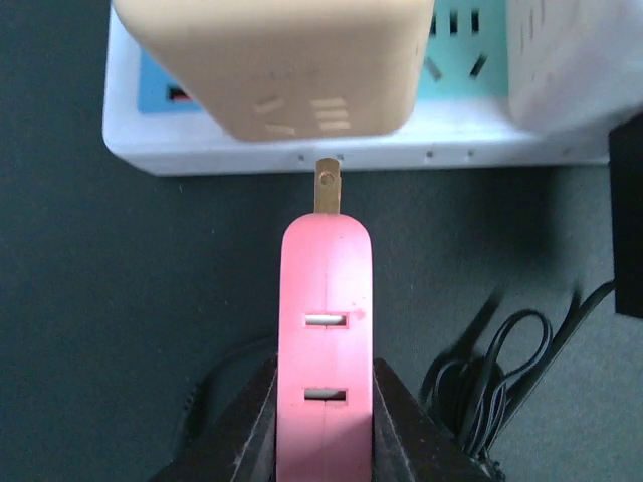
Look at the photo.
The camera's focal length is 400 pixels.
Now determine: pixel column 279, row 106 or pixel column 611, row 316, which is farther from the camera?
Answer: Pixel column 611, row 316
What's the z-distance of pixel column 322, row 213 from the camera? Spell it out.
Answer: Three inches
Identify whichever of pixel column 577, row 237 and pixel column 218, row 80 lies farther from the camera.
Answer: Pixel column 577, row 237
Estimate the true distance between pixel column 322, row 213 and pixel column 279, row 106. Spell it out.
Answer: One inch
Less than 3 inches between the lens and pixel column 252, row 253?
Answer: No
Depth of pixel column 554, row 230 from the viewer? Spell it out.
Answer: Five inches
